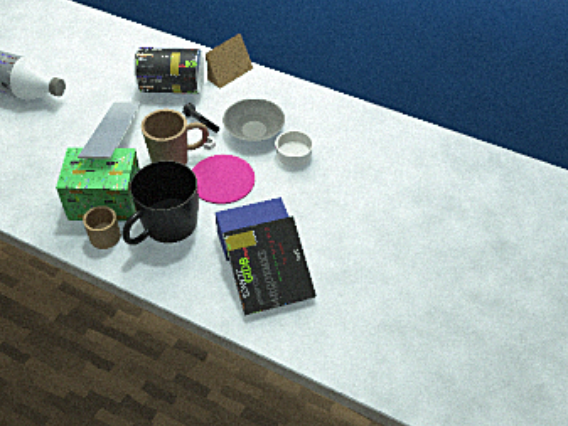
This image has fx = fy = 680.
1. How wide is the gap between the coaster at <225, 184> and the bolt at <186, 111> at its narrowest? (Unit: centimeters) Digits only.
4.6
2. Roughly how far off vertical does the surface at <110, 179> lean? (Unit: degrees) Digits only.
89
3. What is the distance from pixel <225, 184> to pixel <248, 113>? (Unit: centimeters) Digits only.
15.8
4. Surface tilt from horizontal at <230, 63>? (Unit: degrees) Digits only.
59
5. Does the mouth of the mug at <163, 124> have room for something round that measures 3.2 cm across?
yes
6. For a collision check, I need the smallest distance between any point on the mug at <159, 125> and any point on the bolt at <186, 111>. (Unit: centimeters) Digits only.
3.8
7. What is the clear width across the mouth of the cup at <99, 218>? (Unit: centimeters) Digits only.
4.0
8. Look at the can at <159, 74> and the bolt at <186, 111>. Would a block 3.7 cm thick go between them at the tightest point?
no
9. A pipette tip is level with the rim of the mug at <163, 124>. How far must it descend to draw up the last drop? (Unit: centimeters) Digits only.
7.1
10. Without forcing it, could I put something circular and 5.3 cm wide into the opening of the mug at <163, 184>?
yes
